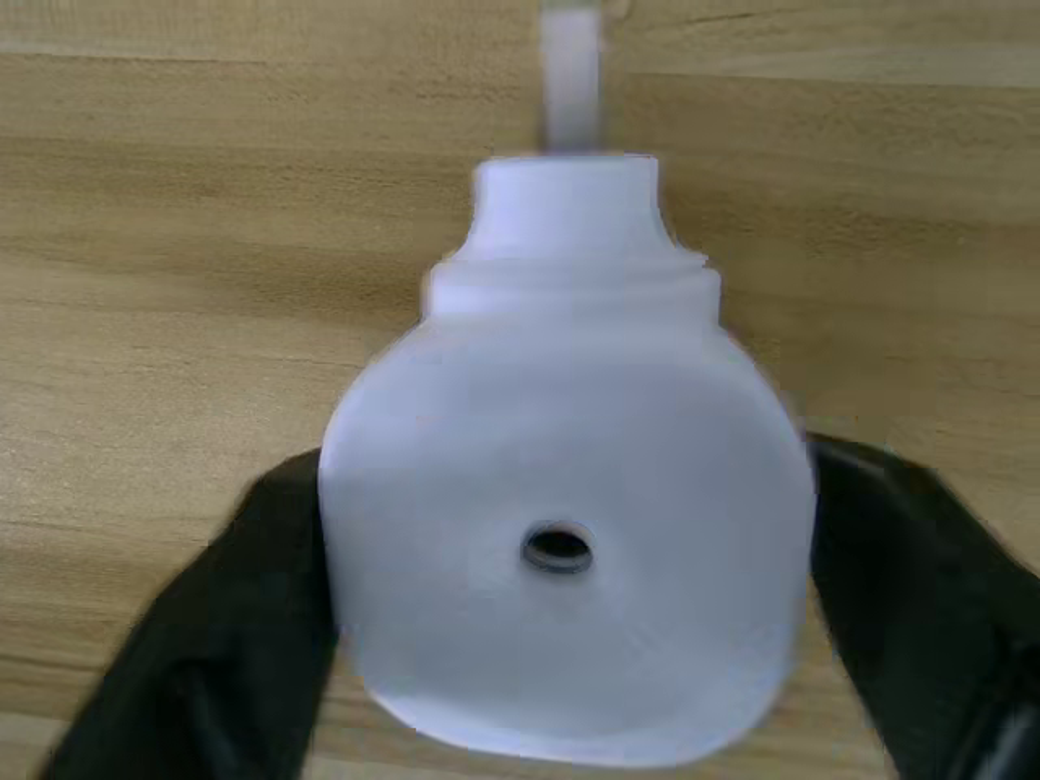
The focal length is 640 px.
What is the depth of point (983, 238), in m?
0.099
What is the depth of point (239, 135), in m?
0.106
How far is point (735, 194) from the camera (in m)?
0.100
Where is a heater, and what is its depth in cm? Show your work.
Pixel: (561, 545)
Edges: (327, 431), (813, 480)
Size in pixels = sqrt((813 - 327)**2 + (480 - 431)**2) = 488 px
Real size ~ 5.7 cm
Distance from the camera = focal length * real size / size in pixels = 640 * 5.7 / 488 = 7.5 cm
